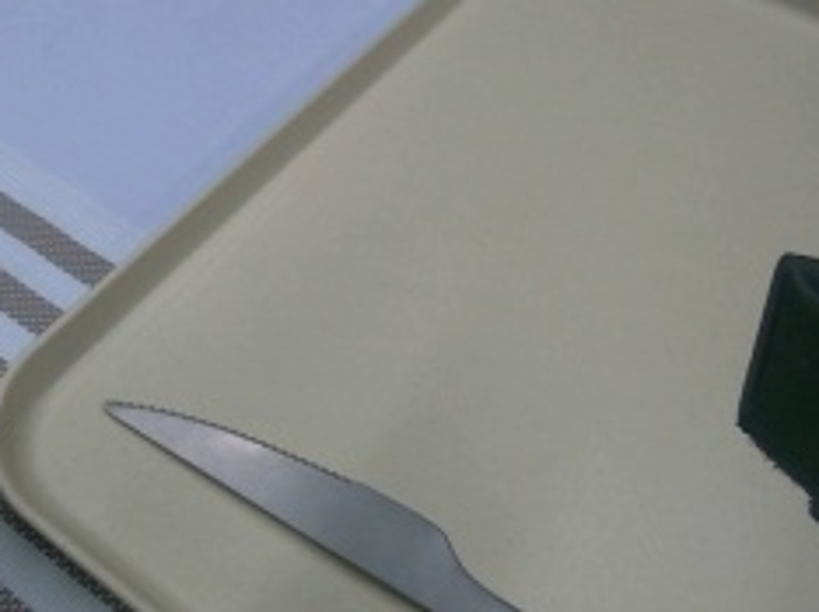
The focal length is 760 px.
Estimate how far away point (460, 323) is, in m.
0.241
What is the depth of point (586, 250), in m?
0.263
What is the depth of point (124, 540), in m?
0.193
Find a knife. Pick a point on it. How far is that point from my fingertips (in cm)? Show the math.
Where the fingertips would meet: pixel (383, 321), depth ≈ 11.2 cm
Knife: pixel (397, 547), depth ≈ 19.7 cm
Forward = object depth − fingertip depth = 19.7 − 11.2 = 8.5 cm
Right of the fingertips ≈ 1.1 cm
Down from the fingertips ≈ 6.0 cm
Total distance = √(forward² + right² + down²) = √(8.5² + 1.1² + 6.0²) = 10.5 cm
